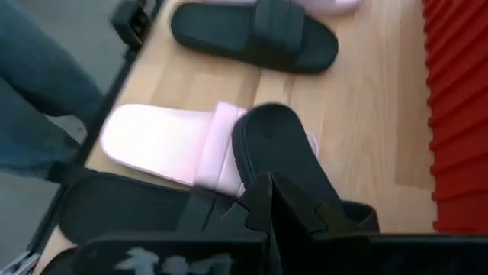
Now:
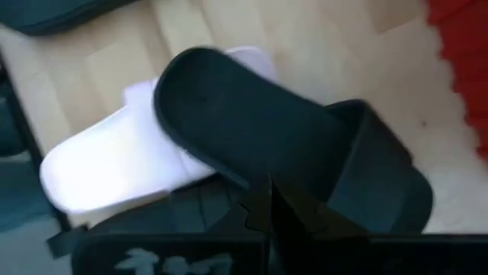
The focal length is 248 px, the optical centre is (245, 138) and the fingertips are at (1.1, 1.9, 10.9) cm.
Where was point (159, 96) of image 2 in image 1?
[248, 118]
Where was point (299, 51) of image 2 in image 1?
[336, 159]
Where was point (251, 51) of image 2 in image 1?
[310, 135]
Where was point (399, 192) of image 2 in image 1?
out of view
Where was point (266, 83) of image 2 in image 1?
[313, 155]
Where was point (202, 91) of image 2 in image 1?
[272, 132]
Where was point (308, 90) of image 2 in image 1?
[334, 182]
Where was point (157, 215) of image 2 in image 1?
[163, 198]
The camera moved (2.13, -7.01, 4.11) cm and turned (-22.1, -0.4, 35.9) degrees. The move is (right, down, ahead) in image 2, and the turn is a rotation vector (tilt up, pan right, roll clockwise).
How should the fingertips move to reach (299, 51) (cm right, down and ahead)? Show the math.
Same point in image 1: (336, 159)
Lens distortion: small
Corrected for the turn = (336, 159) rotated by (22.1, 0.4, -35.9) degrees = (309, 2)
Shift in y = 2 − 51 = -49 px
Pixels from centre = 2 − 138 = -136 px
Depth = (focal length × move down − pixels from centre × move ahead) ÷ shift = (248 × (-7.01) − (-136) × 4.11) ÷ (-49) = (-1738.48 − (-558.96)) ÷ (-49) = -1179.52 ÷ (-49) = 24.1 cm
Right of the camera = (x − centre x) × depth ÷ focal length = (299 − 245) × 24.1 ÷ 248 = 5.2 cm
Down from the camera = (y − centre y) × depth ÷ focal length = (51 − 138) × 24.1 ÷ 248 = -8.5 cm
From the fingertips = (right, down, depth) − fingertips = (5.2, -8.5, 24.1) − (1.1, 1.9, 10.9) = (4.1, -10.4, 13.2) cm
Would closing now pinch that exact spot? no
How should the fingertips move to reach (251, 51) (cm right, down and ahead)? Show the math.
Same point in image 1: (310, 135)
Lens distortion: small
Corrected for the turn = (310, 135) rotated by (22.1, 0.4, -35.9) degrees = (272, -4)
Shift in y = -4 − 51 = -55 px
Pixels from centre = -4 − 138 = -142 px
Depth = (focal length × move down − pixels from centre × move ahead) ÷ shift = (248 × (-7.01) − (-142) × 4.11) ÷ (-55) = (-1738.48 − (-583.62)) ÷ (-55) = -1154.86 ÷ (-55) = 21.0 cm
Right of the camera = (x − centre x) × depth ÷ focal length = (251 − 245) × 21.0 ÷ 248 = 0.5 cm
Down from the camera = (y − centre y) × depth ÷ focal length = (51 − 138) × 21.0 ÷ 248 = -7.4 cm
From the fingertips = (right, down, depth) − fingertips = (0.5, -7.4, 21.0) − (1.1, 1.9, 10.9) = (-0.6, -9.3, 10.1) cm
Would closing now pinch that exact spot? no
